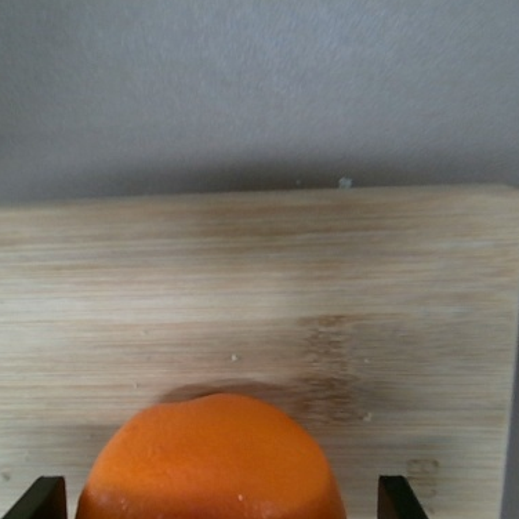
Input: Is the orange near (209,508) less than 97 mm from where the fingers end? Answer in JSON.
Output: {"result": true}
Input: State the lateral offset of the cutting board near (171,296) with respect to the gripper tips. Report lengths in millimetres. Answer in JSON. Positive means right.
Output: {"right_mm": -15}
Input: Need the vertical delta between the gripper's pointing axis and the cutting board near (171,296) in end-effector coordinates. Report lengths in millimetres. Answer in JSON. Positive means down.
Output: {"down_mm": -60}
